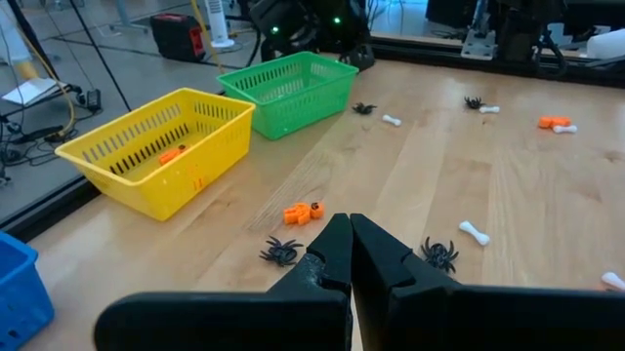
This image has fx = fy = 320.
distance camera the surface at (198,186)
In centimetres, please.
Roughly 30.2 centimetres.
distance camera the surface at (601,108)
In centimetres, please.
Roughly 41.6 centimetres.
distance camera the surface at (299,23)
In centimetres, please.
Roughly 46.9 centimetres.
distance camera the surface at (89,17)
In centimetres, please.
Roughly 372.5 centimetres.
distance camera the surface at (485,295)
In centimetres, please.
Roughly 3.5 centimetres.
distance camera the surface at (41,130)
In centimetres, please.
Roughly 203.5 centimetres.
